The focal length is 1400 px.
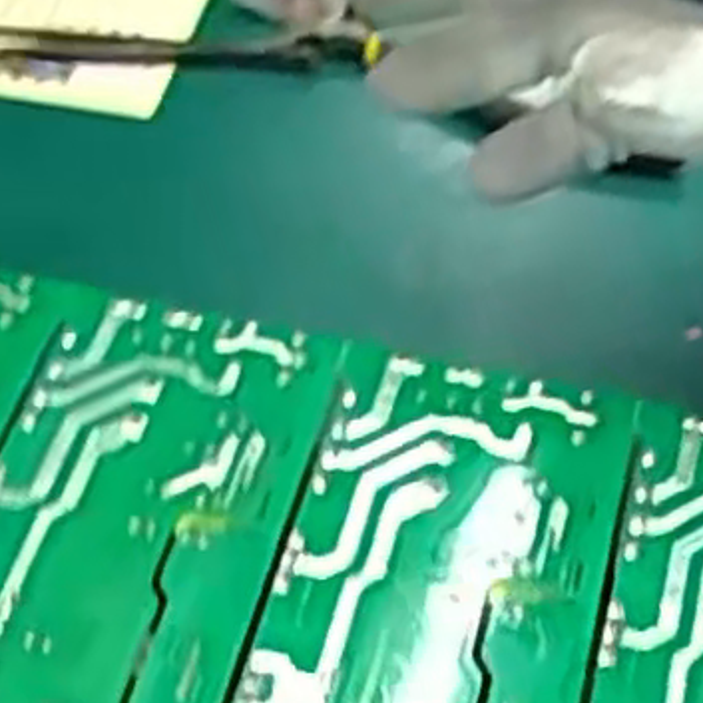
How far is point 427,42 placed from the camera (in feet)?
1.053

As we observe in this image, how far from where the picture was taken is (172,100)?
45.4 centimetres

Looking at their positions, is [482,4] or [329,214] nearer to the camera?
[482,4]

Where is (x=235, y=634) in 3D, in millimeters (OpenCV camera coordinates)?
(-24, 59, 291)

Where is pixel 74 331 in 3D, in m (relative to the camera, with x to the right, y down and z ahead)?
(-0.066, -0.005, 0.339)

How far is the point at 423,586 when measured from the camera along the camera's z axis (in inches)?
11.64

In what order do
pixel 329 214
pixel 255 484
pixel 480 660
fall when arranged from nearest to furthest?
pixel 480 660, pixel 255 484, pixel 329 214

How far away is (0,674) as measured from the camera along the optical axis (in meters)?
0.285

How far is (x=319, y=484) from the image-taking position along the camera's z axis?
0.312 metres

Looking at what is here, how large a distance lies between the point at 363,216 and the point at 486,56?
3.93 inches

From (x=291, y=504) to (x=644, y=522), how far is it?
77mm

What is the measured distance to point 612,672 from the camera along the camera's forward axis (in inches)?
11.06

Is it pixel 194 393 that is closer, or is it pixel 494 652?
pixel 494 652

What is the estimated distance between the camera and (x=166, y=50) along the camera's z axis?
0.456m

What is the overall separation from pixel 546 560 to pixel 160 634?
83 mm

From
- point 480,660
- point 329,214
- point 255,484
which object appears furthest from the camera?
point 329,214

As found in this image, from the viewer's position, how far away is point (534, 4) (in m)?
0.311

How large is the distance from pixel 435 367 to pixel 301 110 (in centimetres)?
13.3

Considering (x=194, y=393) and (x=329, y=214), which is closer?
(x=194, y=393)

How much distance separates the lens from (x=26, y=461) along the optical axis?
1.046 ft

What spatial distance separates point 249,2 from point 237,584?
0.786 feet

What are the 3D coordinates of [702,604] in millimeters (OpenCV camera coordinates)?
(74, 53, 290)

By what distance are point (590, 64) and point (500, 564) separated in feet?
0.350
